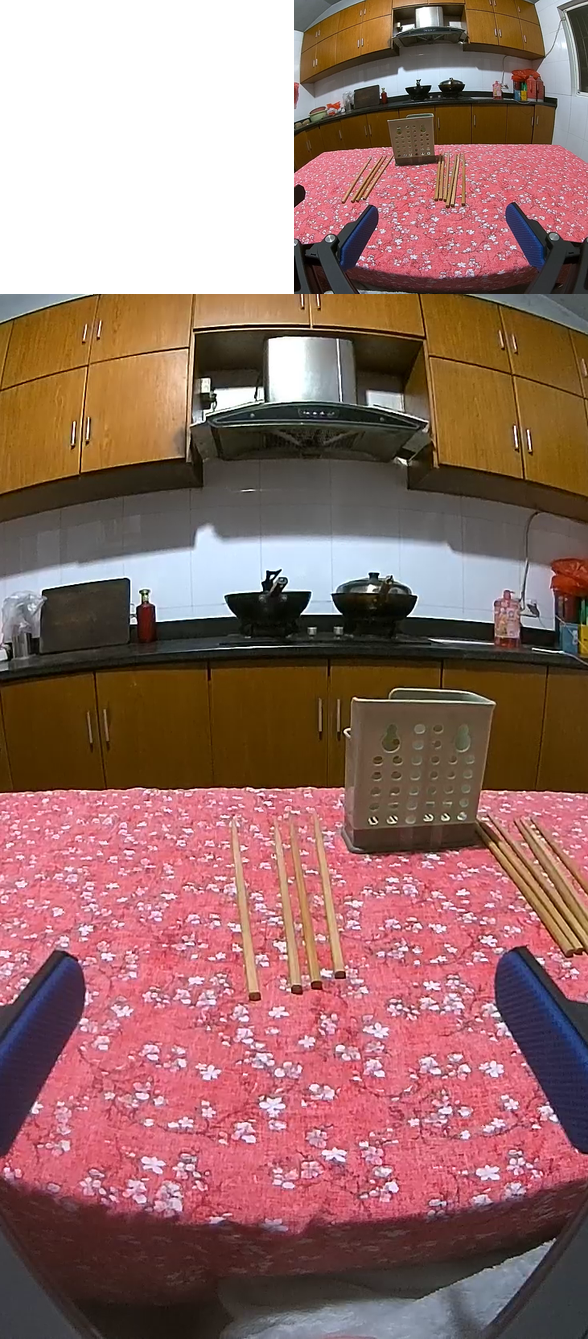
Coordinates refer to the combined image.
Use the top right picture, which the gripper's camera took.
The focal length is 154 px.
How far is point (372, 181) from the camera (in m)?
0.387
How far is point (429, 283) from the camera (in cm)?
16.0
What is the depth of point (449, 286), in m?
0.160
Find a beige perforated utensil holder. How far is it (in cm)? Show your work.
Pixel: (413, 139)
Edge pixels: (390, 142), (434, 138)
Span in the image = sqrt((434 - 390)^2 + (142 - 138)^2) = 44 px
True span: about 13.1 cm
Distance from the camera = focal length * true span / span in the image = 154 * 13.1 / 44 = 45.8 cm
